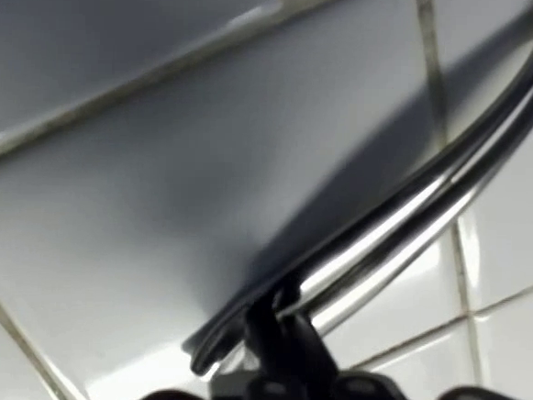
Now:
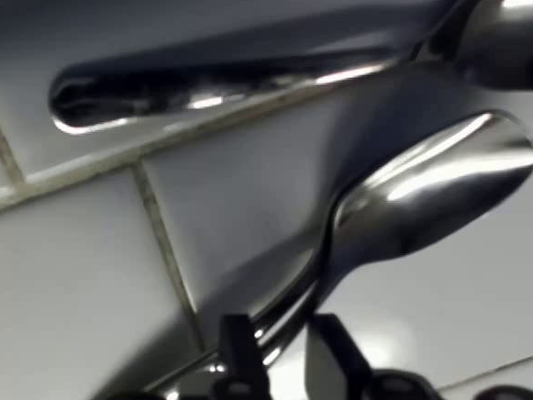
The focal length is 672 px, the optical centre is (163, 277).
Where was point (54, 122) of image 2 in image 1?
out of view
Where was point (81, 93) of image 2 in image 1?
out of view
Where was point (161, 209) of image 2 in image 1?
[436, 16]
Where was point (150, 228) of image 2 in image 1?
[419, 44]
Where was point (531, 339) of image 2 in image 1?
out of view
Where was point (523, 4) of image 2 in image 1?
out of view
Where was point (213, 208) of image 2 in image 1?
[488, 13]
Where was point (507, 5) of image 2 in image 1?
out of view
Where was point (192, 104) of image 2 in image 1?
out of view
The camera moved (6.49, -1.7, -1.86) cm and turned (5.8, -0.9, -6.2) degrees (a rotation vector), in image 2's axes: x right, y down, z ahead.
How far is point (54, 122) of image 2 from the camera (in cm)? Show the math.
Same point in image 1: out of view, so can't triangulate
Depth ≈ 14.7 cm
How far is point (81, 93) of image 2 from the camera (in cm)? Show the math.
Same point in image 1: out of view, so can't triangulate
Depth ≈ 14.4 cm
